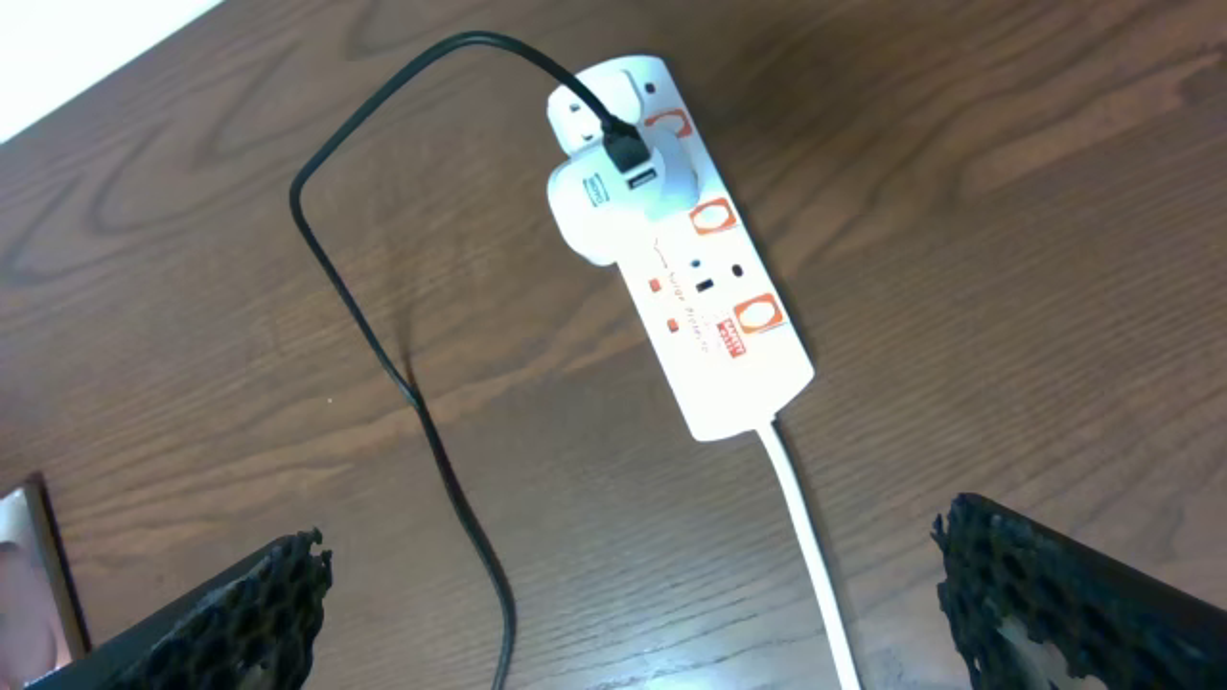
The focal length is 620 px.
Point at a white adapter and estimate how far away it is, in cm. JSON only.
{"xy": [648, 219], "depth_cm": 28.5}
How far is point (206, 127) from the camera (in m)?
0.433
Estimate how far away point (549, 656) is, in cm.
32.9
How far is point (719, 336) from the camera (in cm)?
29.8
